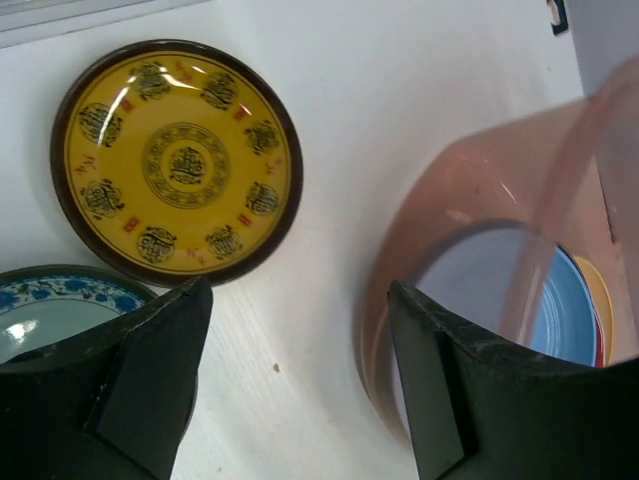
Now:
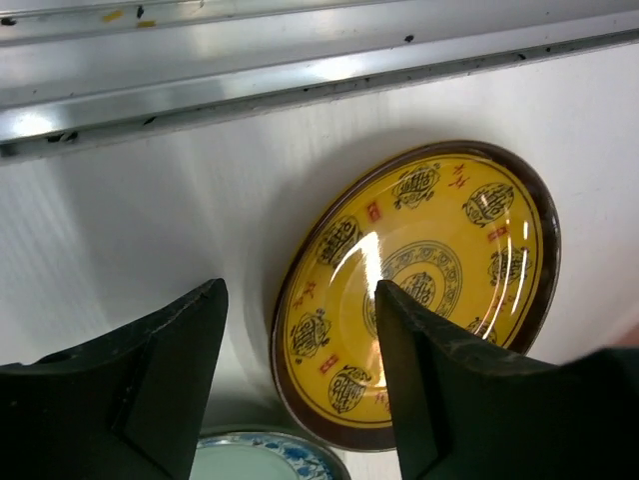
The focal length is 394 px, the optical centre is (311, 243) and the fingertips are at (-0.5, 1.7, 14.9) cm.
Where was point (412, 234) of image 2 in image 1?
[166, 118]
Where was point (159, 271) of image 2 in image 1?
out of view
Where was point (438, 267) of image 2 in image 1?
[199, 142]
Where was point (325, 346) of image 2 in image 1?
[123, 210]
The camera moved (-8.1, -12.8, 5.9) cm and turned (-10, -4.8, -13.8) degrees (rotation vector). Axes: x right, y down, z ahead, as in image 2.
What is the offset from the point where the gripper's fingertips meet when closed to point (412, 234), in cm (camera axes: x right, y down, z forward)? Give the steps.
Same point in image 1: (166, 118)
Lens distortion: small
Corrected for the turn = (166, 118) rotated by (10, 4.8, 13.8) degrees = (236, 12)
Disparity in y = 12 − 234 = -222 px
Pixels from centre = 12 − 243 = -231 px
Depth = (focal length × move down − pixels from centre × move ahead) ÷ disparity = (394 × (-12.8) − (-231) × 5.9) ÷ (-222) = (-5043.2 − (-1362.9)) ÷ (-222) = -3680.3 ÷ (-222) = 16.6 cm
Right of the camera = (x − centre x) × depth ÷ focal length = (412 − 311) × 16.6 ÷ 394 = 4.3 cm
Down from the camera = (y − centre y) × depth ÷ focal length = (234 − 243) × 16.6 ÷ 394 = -0.4 cm
Offset = (right, down, depth) − fingertips = (4.3, -0.4, 16.6) − (-0.5, 1.7, 14.9) = (4.8, -2.1, 1.7) cm
Between the fingers? no
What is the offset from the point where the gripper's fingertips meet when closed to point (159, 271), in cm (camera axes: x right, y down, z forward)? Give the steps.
Same point in image 1: out of view, so can't triangulate
Depth by eye ≈ 13.9 cm
Right of the camera = (x − centre x) × depth ÷ focal length = (159 − 311) × 13.9 ÷ 394 = -5.4 cm
Down from the camera = (y − centre y) × depth ÷ focal length = (271 − 243) × 13.9 ÷ 394 = 1.0 cm
Offset = (right, down, depth) − fingertips = (-5.4, 1.0, 13.9) − (-0.5, 1.7, 14.9) = (-4.9, -0.7, -1.0) cm
Between the fingers? maybe
